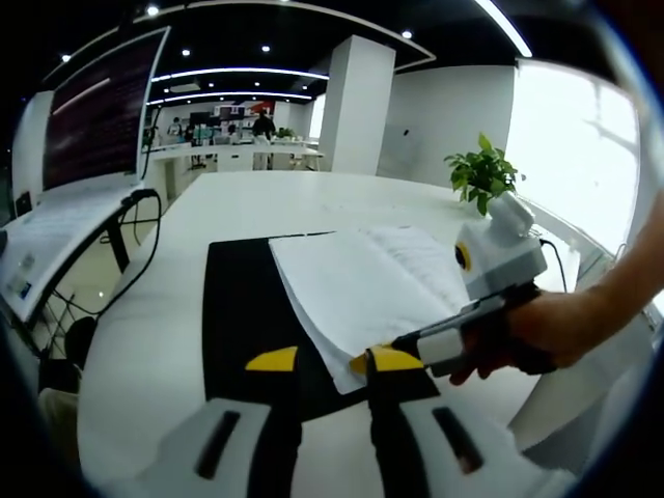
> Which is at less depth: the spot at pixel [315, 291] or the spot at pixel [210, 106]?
The spot at pixel [315, 291].
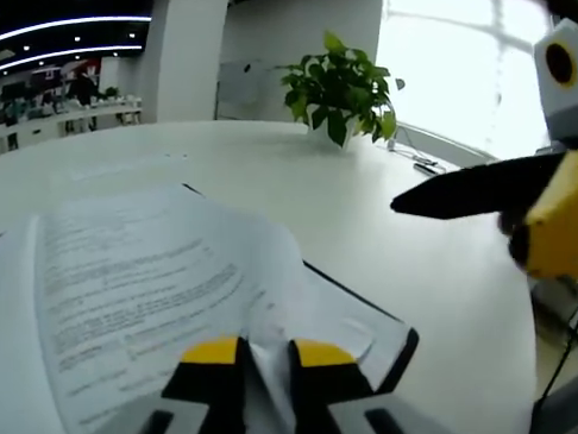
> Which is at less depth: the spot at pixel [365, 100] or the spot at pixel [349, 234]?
The spot at pixel [349, 234].
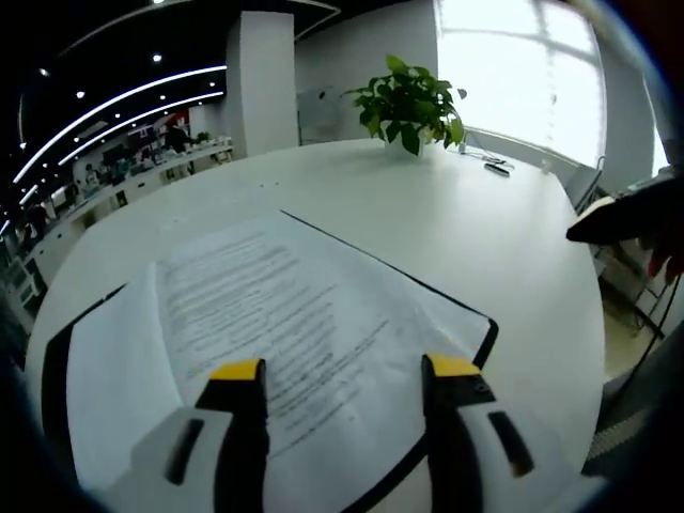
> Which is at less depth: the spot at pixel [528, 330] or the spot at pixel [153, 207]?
The spot at pixel [528, 330].
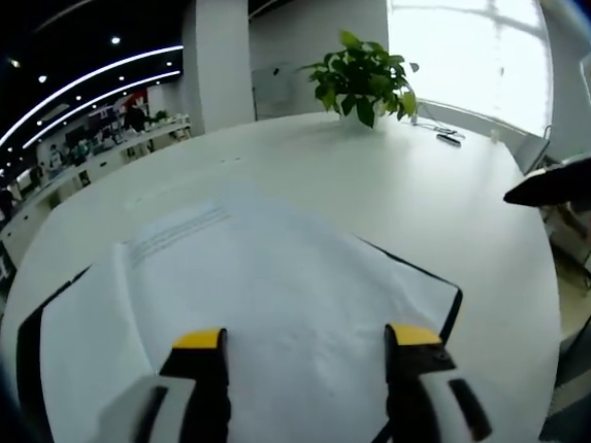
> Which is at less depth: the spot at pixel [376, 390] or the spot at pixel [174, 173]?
The spot at pixel [376, 390].
